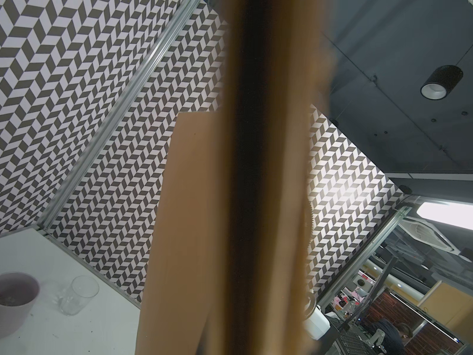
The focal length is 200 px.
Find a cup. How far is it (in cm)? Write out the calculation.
Position in the image: (83, 289)
Opposite edges: (69, 287), (87, 304)
Apparent size = sqrt((87 - 69)**2 + (304 - 287)**2) = 25 px
Real size ~ 6.5 cm
Depth = focal length * real size / apparent size = 200 * 6.5 / 25 = 52.0 cm
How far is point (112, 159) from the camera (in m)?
0.711
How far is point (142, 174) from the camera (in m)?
0.720
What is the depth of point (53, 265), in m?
0.610
